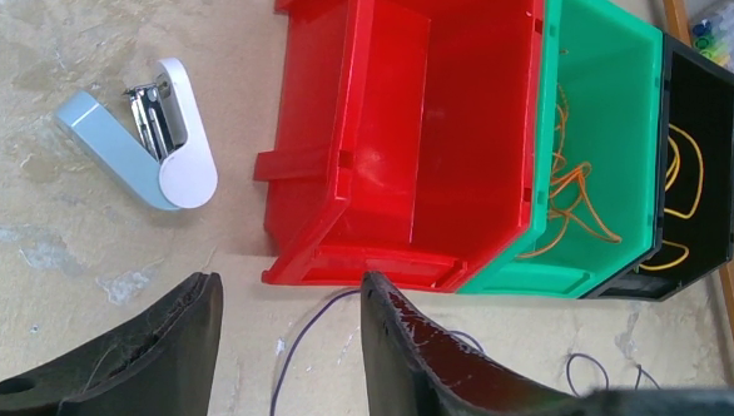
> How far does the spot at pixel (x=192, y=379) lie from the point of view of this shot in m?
0.109
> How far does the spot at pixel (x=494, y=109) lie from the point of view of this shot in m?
0.296
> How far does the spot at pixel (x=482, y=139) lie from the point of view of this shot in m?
0.300
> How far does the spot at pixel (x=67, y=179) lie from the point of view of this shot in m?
0.219
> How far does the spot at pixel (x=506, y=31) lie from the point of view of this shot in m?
0.295
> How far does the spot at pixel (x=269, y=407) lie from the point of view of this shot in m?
0.280
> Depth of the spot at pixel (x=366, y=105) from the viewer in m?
0.315
